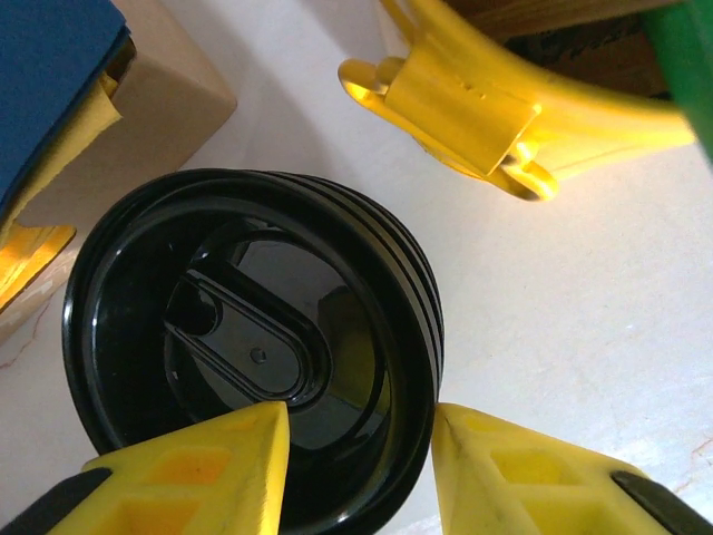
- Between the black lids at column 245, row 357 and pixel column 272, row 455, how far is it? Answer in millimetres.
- 37 mm
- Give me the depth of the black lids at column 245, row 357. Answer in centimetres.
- 11.0 cm
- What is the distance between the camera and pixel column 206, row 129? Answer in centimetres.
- 15.9 cm
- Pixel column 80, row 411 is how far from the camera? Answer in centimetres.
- 10.6 cm
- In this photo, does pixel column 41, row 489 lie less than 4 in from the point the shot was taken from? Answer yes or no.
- No
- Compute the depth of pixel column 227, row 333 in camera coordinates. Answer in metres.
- 0.110 m
